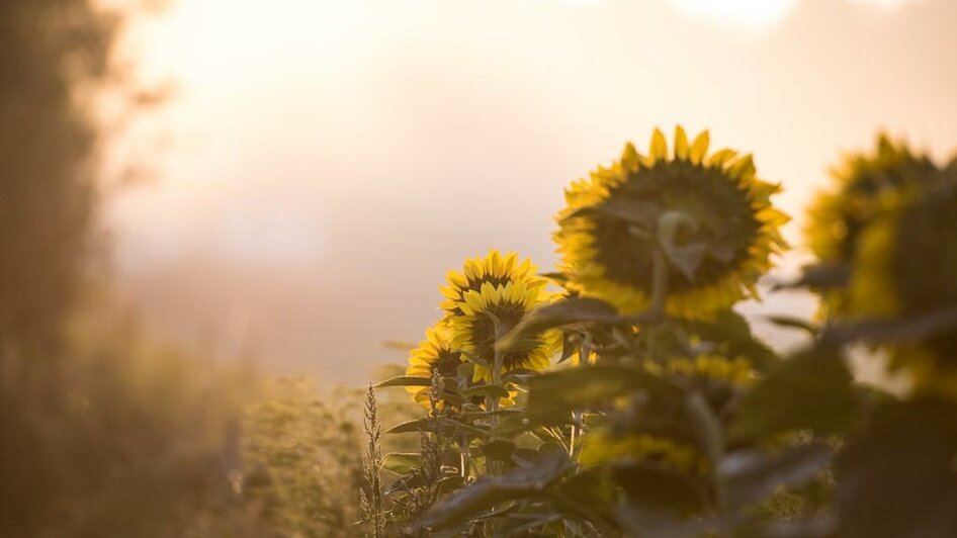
**Question:** What's the depth of the flower disc at column 641, row 215 in this frame?
**Answer:** Around 1.57 meters.

**Question:** What's the depth of the green leaf at column 498, row 490 in this frame?
**Answer:** Around 1.62 meters.

**Question:** What's the depth of pixel column 751, row 194 in this frame?
**Answer:** Around 1.65 meters.

**Question:** What's the depth of the green stem at column 659, row 282 in this frame?
**Answer:** Around 1.55 meters.

**Question:** What's the depth of the sunflower stem at column 494, row 398 in this frame?
**Answer:** Around 2.24 meters.

**Question:** What's the depth of the sunflower center at column 696, row 203 in this frame?
**Answer:** Around 1.64 meters.

**Question:** Work out how far pixel column 747, row 182 is from the camera's viewpoint.
**Answer:** Around 1.66 meters.

**Question:** Which of pixel column 908, row 306 or pixel column 587, row 255 is the shorter distance from the camera?
**Answer:** Pixel column 908, row 306.

